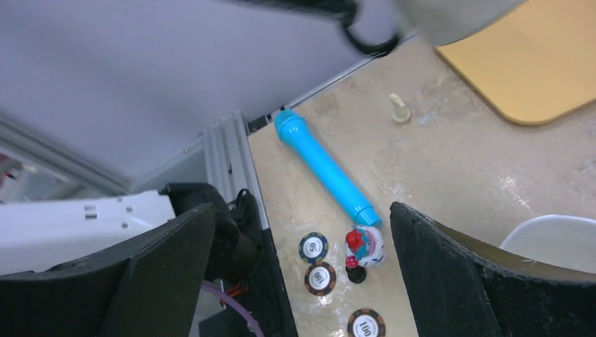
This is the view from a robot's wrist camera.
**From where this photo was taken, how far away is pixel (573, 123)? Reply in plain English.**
Pixel (573, 123) sits about 0.328 meters away.

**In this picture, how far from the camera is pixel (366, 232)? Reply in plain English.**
About 0.305 meters from the camera.

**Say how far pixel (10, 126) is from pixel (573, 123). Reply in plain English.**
That's roughly 0.758 meters.

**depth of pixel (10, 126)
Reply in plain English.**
0.465 meters or so.

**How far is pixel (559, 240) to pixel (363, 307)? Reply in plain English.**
Best guess: 0.190 meters.

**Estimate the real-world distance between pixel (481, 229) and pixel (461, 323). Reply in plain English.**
~0.274 meters

